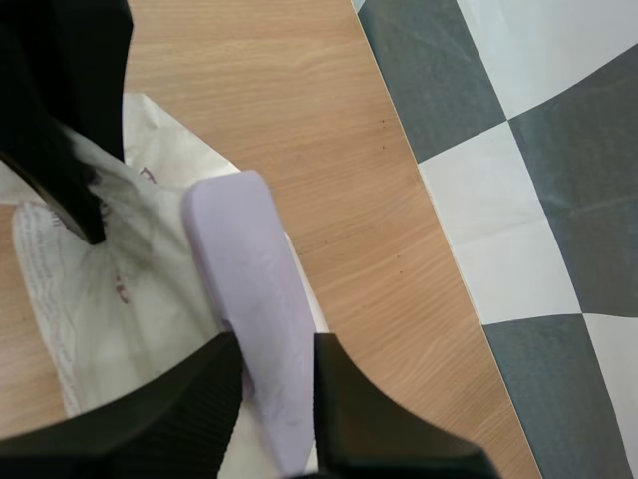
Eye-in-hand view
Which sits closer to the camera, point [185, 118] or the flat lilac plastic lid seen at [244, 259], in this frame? The flat lilac plastic lid seen at [244, 259]
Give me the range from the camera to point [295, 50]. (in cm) 30.2cm
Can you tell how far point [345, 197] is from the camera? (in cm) 29.8cm
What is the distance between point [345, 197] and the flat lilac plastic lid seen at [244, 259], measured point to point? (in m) 0.185m
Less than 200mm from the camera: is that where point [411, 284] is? No
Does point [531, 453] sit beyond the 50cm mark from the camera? No
